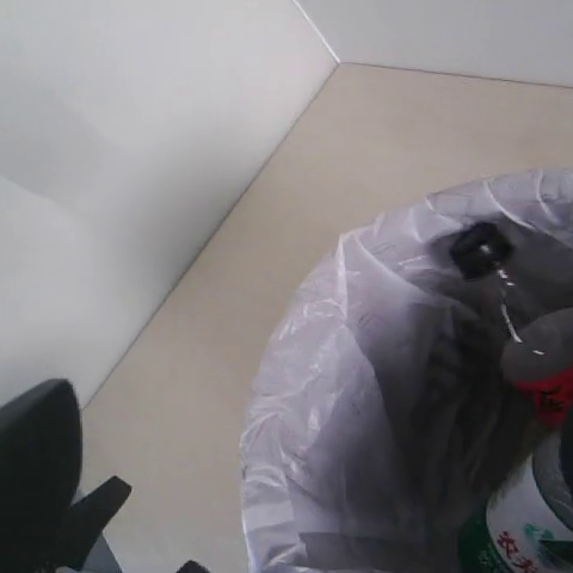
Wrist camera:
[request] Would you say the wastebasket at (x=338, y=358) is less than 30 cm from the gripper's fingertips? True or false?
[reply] True.
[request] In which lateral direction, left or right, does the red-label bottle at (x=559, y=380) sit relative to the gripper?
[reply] Right.
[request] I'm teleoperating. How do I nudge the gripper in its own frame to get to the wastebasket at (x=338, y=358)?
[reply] Right: 1.1 cm, down: 10.4 cm and forward: 20.8 cm.
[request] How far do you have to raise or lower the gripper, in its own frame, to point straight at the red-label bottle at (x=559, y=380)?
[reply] Down: 9.5 cm.
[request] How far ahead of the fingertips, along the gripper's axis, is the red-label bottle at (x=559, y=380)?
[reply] 16.9 cm.
